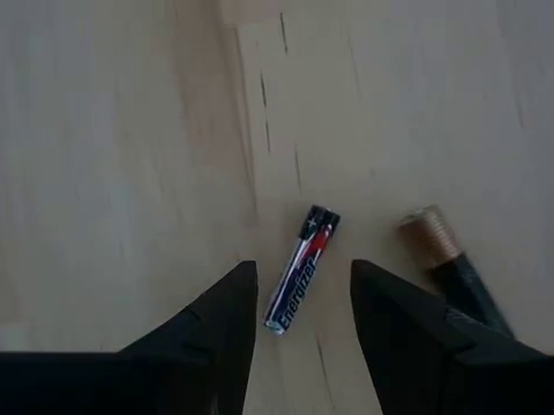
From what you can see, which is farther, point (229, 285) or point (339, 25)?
point (339, 25)

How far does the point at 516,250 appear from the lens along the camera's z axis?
0.410ft

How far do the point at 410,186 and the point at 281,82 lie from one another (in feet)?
0.186

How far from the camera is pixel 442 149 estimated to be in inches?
5.02

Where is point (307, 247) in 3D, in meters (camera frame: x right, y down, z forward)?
(0.010, 0.013, 0.123)

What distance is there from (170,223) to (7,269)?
6.4 cm

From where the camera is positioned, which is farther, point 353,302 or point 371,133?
point 371,133

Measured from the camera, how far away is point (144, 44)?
134 millimetres

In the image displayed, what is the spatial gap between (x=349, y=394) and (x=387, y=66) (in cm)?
11.2

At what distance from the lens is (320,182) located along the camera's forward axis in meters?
0.129

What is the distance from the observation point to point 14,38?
0.447ft

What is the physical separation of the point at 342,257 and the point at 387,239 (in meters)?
0.016

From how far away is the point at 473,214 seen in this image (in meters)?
0.126

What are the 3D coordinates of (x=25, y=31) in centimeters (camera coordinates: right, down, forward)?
(-9.4, -6.6, 13.6)

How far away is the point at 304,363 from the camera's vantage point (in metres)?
0.127

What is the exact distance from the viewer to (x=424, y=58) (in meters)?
0.129
